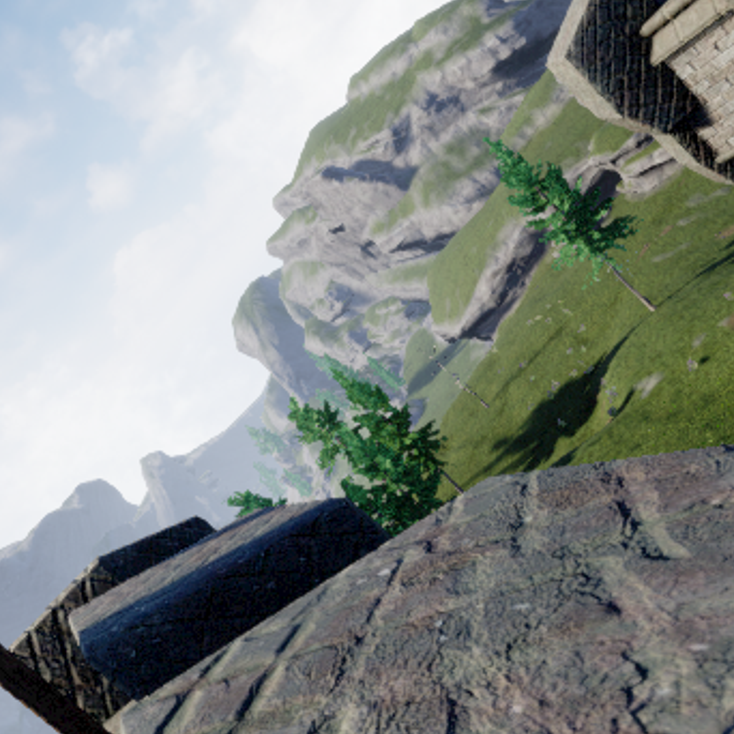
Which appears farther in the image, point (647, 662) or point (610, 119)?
point (610, 119)

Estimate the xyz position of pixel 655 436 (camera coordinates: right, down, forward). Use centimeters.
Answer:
(1339, 327, 3439)

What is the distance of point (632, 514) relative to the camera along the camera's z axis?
140 cm

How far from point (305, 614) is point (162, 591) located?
159 cm

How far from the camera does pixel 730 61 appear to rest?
9.27m

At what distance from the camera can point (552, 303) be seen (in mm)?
64484

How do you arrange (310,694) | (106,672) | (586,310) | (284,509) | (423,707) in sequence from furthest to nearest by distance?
(586,310), (284,509), (106,672), (310,694), (423,707)

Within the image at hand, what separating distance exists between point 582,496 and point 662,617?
0.66 m

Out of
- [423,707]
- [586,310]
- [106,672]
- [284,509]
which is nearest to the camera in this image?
[423,707]

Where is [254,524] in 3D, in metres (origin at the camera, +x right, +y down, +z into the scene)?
(-0.64, 0.86, 3.72)

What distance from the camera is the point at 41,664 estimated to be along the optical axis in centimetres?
525

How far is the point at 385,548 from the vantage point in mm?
1985

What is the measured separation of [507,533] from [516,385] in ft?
190

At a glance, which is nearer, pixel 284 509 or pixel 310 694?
pixel 310 694

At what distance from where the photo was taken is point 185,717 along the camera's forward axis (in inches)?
55.2

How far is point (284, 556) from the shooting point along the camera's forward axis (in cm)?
308

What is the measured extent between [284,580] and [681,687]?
2426mm

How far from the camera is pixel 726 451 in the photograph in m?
1.50

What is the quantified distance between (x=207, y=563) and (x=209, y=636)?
1.36ft

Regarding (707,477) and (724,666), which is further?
(707,477)

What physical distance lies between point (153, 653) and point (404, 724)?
2.08m

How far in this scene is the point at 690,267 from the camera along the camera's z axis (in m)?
49.4

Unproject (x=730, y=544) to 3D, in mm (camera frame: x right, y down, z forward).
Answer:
(534, 264, 1101)
